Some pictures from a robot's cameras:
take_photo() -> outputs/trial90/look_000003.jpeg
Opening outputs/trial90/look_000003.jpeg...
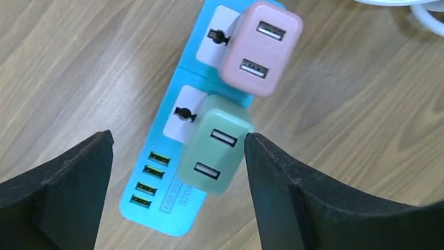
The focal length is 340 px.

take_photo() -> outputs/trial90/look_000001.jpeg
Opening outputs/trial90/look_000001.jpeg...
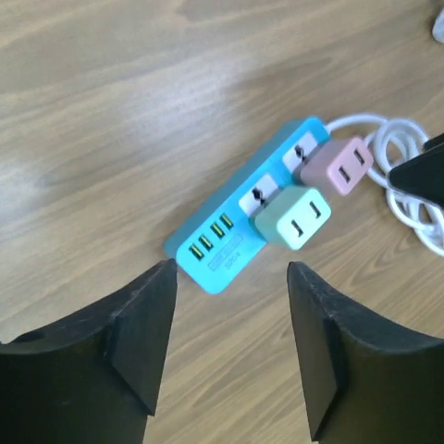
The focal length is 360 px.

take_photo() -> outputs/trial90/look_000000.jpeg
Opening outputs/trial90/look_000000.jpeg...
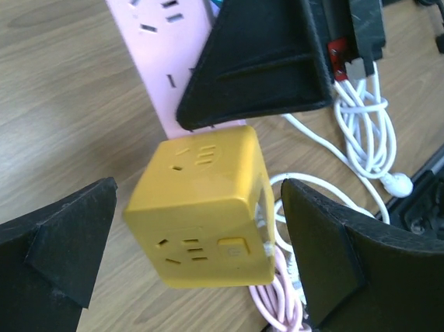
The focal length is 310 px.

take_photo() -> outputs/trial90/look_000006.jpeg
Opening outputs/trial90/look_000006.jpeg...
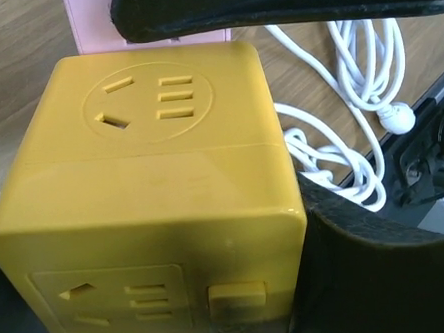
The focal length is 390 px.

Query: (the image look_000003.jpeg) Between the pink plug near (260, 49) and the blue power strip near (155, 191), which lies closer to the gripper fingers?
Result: the pink plug
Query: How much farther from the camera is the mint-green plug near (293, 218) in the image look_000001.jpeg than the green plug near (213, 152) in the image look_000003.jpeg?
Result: 0.079m
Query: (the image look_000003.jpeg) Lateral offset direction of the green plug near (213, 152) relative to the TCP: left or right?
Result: right
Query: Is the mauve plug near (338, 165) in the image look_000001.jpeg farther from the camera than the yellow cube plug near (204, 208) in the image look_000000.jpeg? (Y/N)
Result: Y
